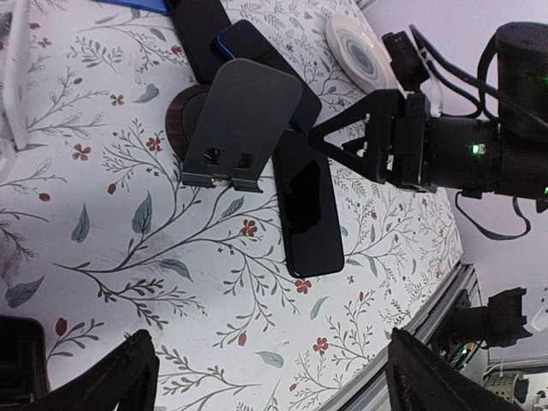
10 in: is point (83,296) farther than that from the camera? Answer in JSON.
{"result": false}

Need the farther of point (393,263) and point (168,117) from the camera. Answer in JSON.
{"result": "point (393,263)"}

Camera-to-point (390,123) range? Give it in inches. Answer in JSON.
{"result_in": 7}

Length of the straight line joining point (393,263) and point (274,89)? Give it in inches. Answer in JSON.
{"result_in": 11}

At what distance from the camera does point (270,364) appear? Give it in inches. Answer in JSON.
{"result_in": 8}

